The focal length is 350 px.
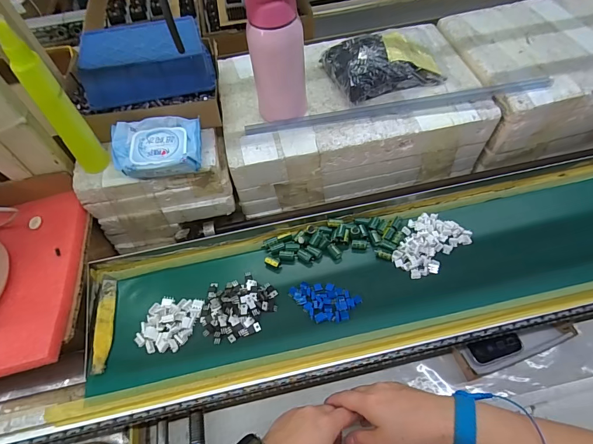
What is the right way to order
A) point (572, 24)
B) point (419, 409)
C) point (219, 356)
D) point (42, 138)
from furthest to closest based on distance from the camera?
point (572, 24), point (42, 138), point (219, 356), point (419, 409)

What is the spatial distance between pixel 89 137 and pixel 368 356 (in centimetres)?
47.6

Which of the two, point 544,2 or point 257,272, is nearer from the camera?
point 257,272

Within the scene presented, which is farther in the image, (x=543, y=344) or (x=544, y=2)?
(x=544, y=2)

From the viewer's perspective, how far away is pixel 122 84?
51.4cm

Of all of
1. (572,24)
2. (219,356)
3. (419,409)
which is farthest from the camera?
(572,24)

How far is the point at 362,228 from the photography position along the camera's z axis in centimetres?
50.9

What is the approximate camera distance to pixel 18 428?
0.399 metres

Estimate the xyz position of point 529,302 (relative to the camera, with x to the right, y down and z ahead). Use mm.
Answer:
(287, 100, 431)

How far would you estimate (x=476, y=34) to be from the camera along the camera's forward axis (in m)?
0.634

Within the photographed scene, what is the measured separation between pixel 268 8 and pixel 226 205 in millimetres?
294

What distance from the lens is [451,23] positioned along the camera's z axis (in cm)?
66.3

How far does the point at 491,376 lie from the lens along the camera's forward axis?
0.497 meters

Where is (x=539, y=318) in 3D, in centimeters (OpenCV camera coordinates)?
(30.2, 12.0, 43.5)

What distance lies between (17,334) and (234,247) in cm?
28.0

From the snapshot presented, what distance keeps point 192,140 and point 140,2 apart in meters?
0.425

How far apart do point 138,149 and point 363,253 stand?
14.02 inches

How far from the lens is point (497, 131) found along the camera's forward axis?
0.593m

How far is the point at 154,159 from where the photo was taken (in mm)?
496

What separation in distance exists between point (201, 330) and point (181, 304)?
0.048 metres

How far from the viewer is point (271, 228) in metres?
0.520

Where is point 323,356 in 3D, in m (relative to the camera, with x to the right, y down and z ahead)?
(0.032, 0.163, 0.421)

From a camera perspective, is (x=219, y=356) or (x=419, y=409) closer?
(x=419, y=409)
